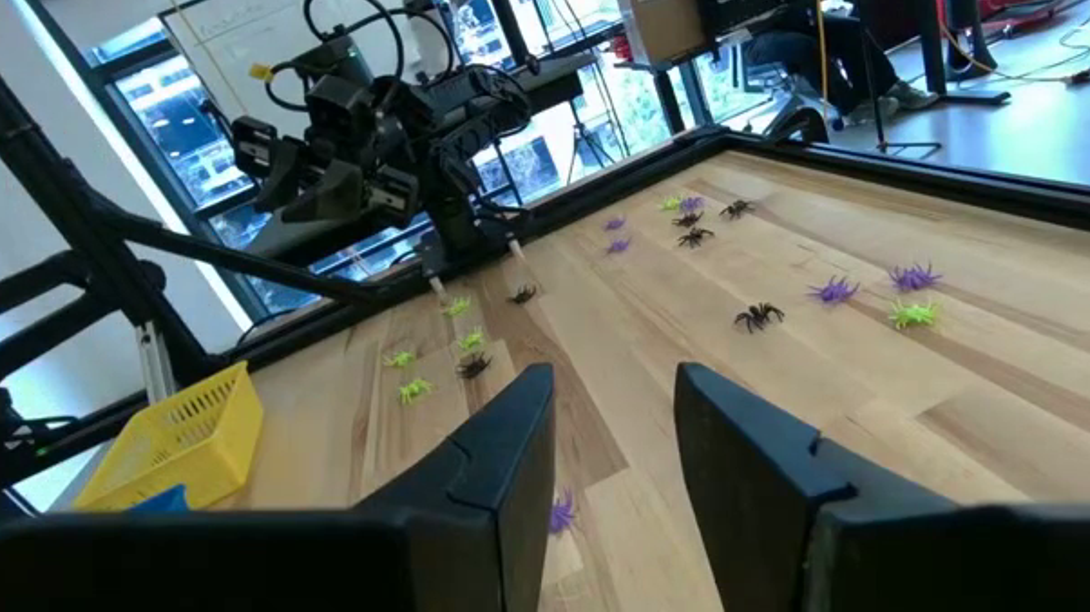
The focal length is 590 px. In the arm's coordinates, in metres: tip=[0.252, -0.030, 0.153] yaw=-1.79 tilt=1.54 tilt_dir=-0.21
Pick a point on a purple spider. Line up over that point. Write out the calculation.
Purple spider: pixel (915, 277)
Where the gripper would land: below the picture
Gap right in the picture ~ 0.174 m
Gap up in the picture ~ 0.265 m
Picture right, in the arm's axes = (cos(yaw), sin(yaw)) = (cos(-1.79), sin(-1.79)) = (-0.217, -0.976)
Picture up, in the arm's axes = (-sin(yaw), cos(yaw)) = (0.976, -0.217)
Move = gap right * picture right + gap up * picture up = 0.174 * (-0.217, -0.976) + 0.265 * (0.976, -0.217) = (0.221, -0.227) m
Goal = tip + move = (0.252, -0.030) + (0.221, -0.227) = (0.473, -0.257) m
Distance to move = sqrt(0.221**2 + (-0.227)**2) = 0.317 m
Already lined up (within 0.02 m)? 0.317 >= 0.02, so no
